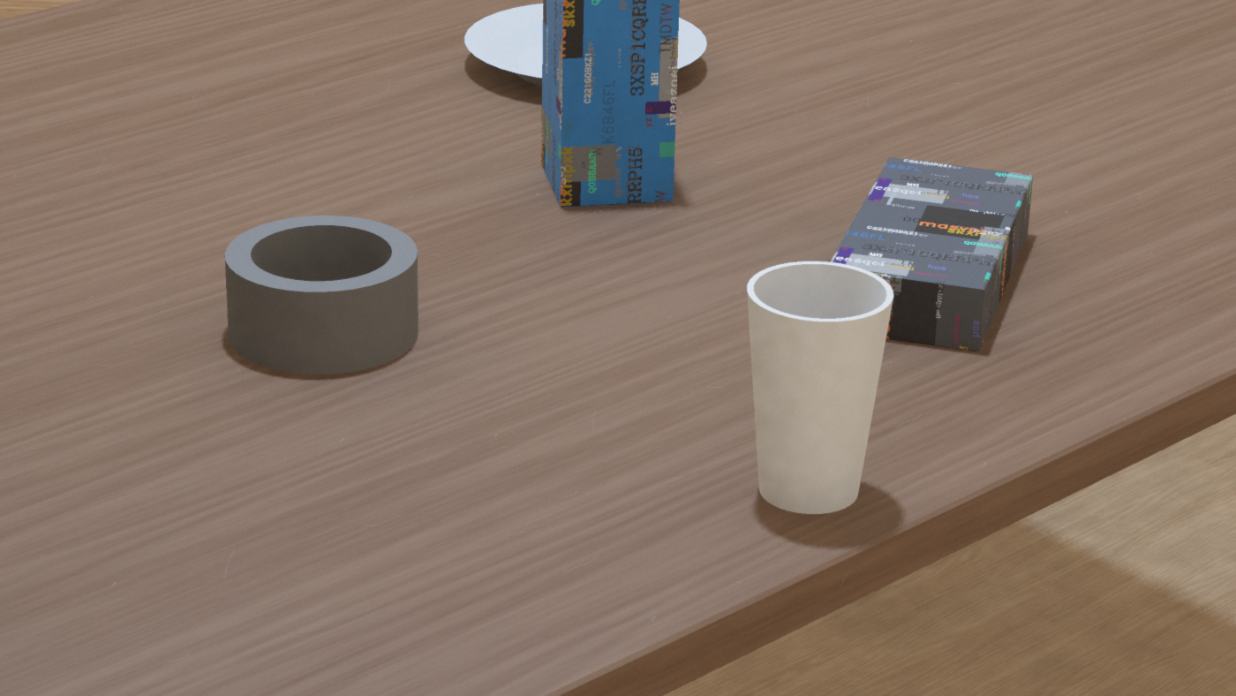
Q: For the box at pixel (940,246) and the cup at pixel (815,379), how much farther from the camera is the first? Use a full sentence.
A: Taking the cup at pixel (815,379) as the reference, the box at pixel (940,246) is farther away by 0.8 feet.
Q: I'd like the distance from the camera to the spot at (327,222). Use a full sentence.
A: From where the picture was taken, the spot at (327,222) is about 5.0 feet away.
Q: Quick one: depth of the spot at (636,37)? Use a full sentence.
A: The distance between the camera and the spot at (636,37) comes out to 5.4 feet.
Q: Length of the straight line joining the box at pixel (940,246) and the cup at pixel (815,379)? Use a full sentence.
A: Taking depth into account, the box at pixel (940,246) and the cup at pixel (815,379) are 0.9 feet apart.
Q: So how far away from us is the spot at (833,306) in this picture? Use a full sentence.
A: The scene depth at the spot at (833,306) is 4.4 feet.
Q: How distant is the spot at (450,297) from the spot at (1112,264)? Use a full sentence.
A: The straight-line distance between the spot at (1112,264) and the spot at (450,297) is 1.3 feet.
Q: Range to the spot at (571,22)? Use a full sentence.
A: The camera sees the spot at (571,22) at a depth of 5.3 feet.
